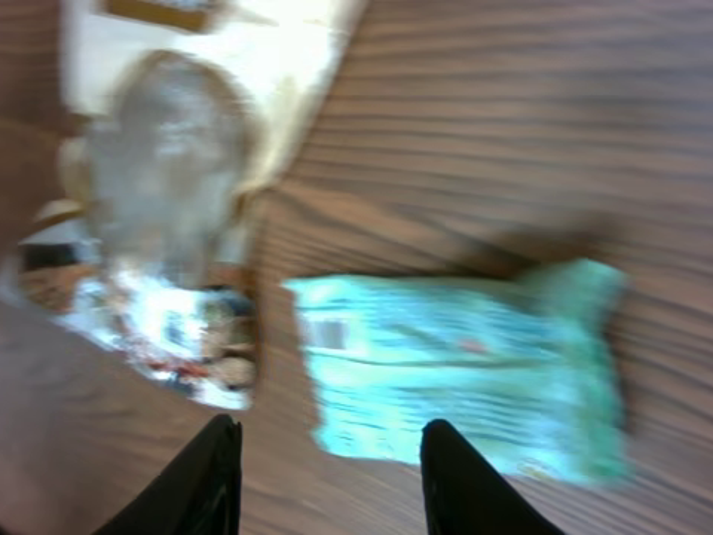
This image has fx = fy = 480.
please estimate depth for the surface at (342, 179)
0.204 m

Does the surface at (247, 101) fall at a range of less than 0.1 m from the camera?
No

